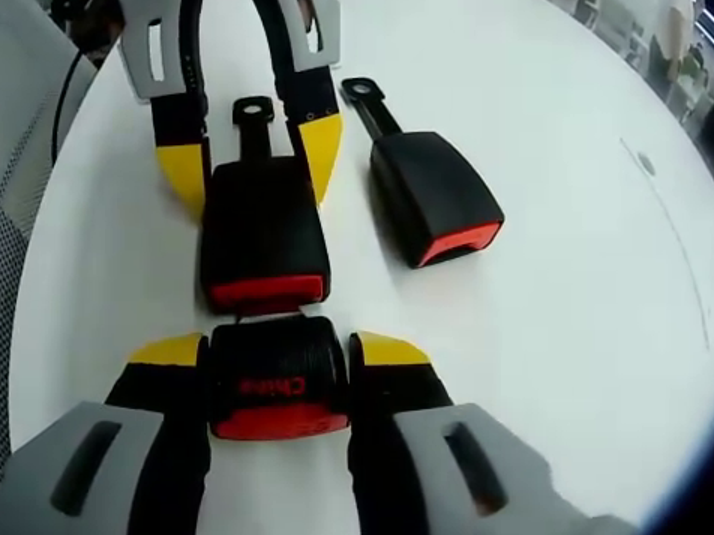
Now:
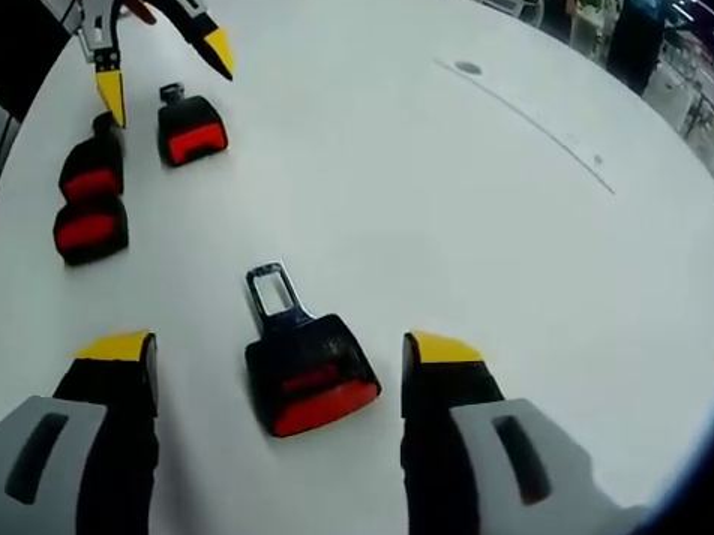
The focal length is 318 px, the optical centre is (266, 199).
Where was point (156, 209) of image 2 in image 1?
hidden
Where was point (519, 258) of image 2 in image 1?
out of view
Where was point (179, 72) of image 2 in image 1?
[356, 54]
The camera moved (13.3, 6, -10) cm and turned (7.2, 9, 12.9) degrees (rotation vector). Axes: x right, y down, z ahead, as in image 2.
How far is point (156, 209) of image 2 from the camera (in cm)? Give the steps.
Same point in image 1: hidden, so can't triangulate
Depth by eye ≈ 22.4 cm
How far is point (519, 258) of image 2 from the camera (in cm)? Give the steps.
Same point in image 1: out of view, so can't triangulate
Depth by eye ≈ 16.1 cm
